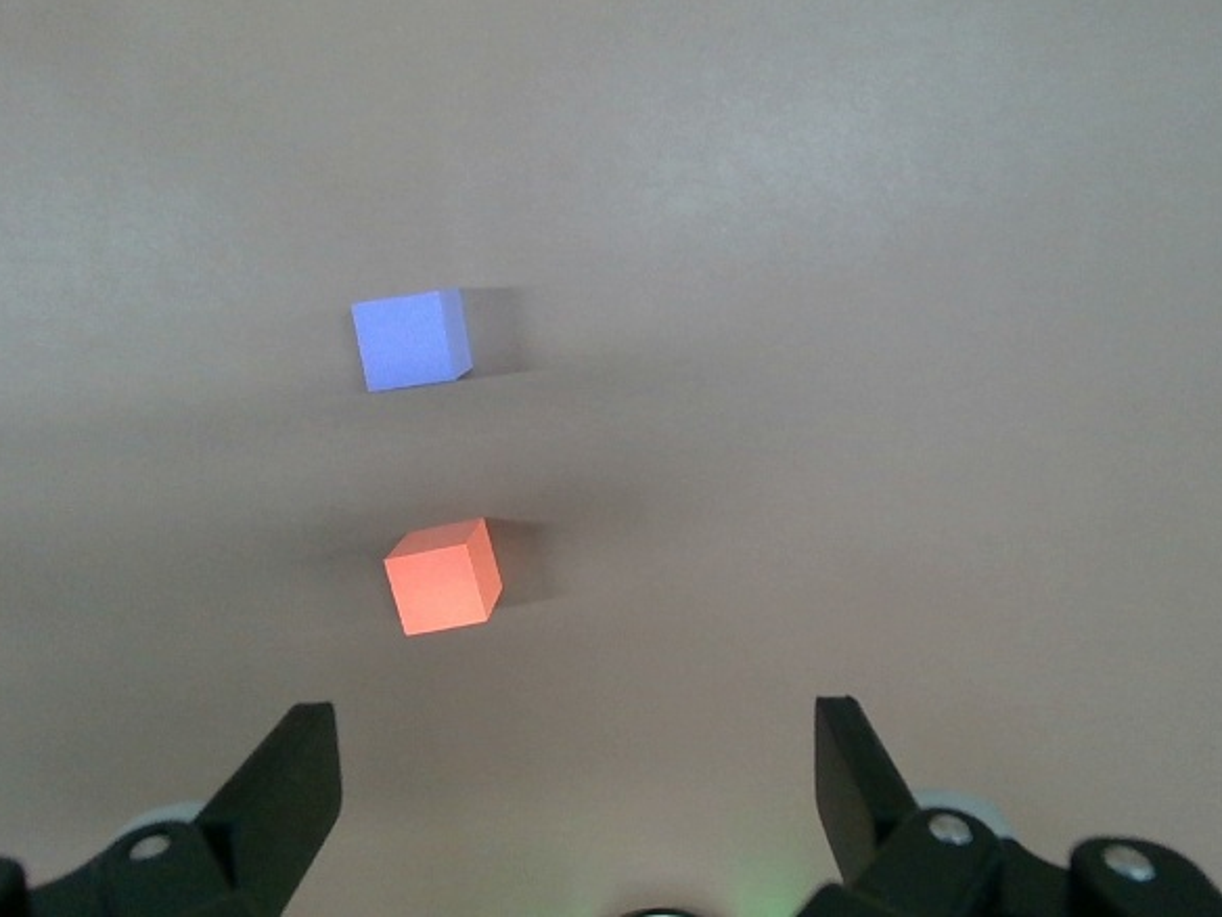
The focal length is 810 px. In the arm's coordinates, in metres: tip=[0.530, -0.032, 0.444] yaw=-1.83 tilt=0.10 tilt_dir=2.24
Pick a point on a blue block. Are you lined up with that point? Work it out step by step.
Blue block: pixel (409, 336)
Spot straight below the gripper: (645, 382)
Offset right in the image ~ -0.154 m
Offset up in the image ~ 0.043 m
Image right, in the arm's axes = (cos(yaw), sin(yaw)) = (cos(-1.83), sin(-1.83)) = (-0.256, -0.967)
Image up, in the arm's axes = (-sin(yaw), cos(yaw)) = (0.967, -0.256)
Move = offset right * image right + offset up * image up = -0.154 * (-0.256, -0.967) + 0.043 * (0.967, -0.256) = (0.081, 0.138) m
Goal = tip + move = (0.530, -0.032) + (0.081, 0.138) = (0.611, 0.106) m
Distance to move = sqrt(0.081**2 + 0.138**2) = 0.160 m
Lined up (within 0.02 m)? 0.160 >= 0.02, so no
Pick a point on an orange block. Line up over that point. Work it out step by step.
Orange block: pixel (442, 570)
Spot straight below the gripper: (645, 382)
Offset right in the image ~ -0.143 m
Offset up in the image ~ -0.124 m
Image right, in the arm's axes = (cos(yaw), sin(yaw)) = (cos(-1.83), sin(-1.83)) = (-0.256, -0.967)
Image up, in the arm's axes = (-sin(yaw), cos(yaw)) = (0.967, -0.256)
Move = offset right * image right + offset up * image up = -0.143 * (-0.256, -0.967) + (-0.124) * (0.967, -0.256) = (-0.083, 0.170) m
Goal = tip + move = (0.530, -0.032) + (-0.083, 0.170) = (0.447, 0.138) m
Distance to move = sqrt((-0.083)**2 + 0.170**2) = 0.189 m
Lined up already (within 0.02 m)? 0.189 >= 0.02, so no
